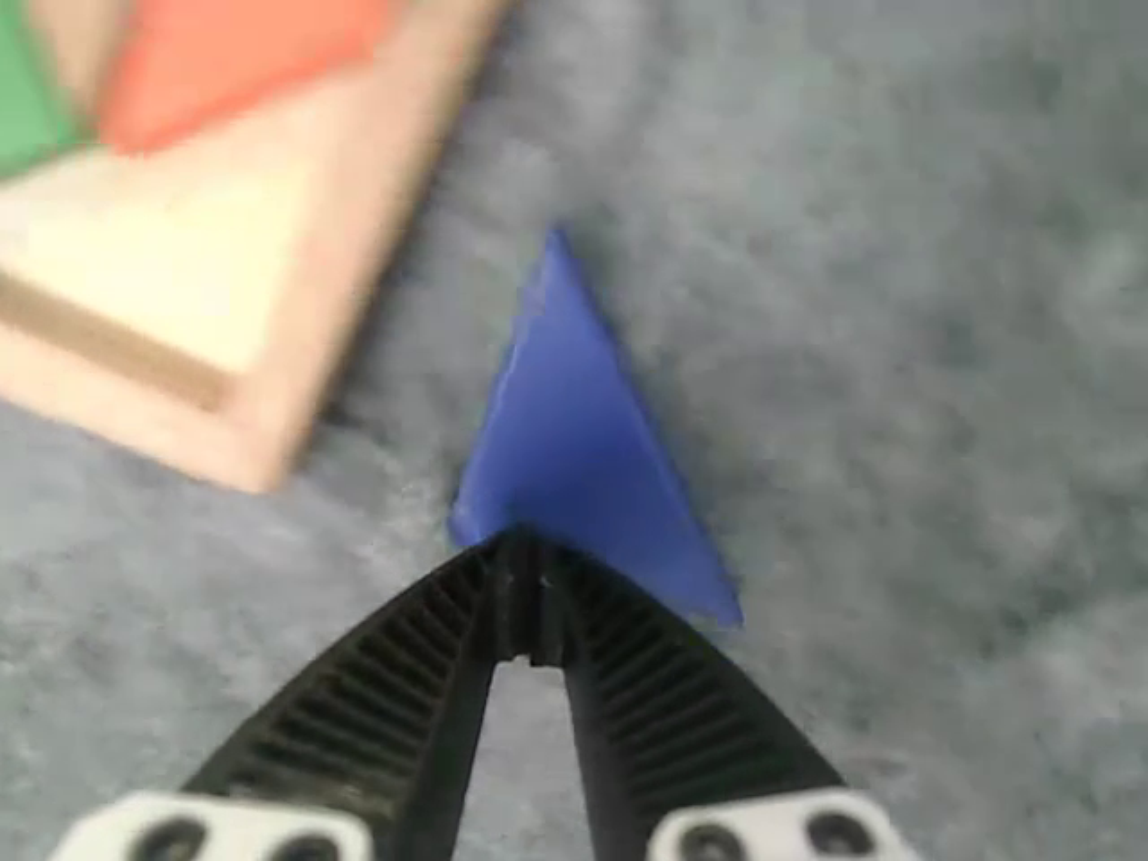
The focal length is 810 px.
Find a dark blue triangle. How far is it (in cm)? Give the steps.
Position in the image: (583, 451)
Endpoints: (448, 520), (654, 422)
Apparent size = sqrt((654 - 448)**2 + (520 - 422)**2) = 228 px
True size ~ 3.5 cm
Distance from the camera = focal length * true size / apparent size = 810 * 3.5 / 228 = 12.4 cm
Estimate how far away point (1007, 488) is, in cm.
12.4
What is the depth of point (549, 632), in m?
0.115
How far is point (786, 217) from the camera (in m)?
0.111
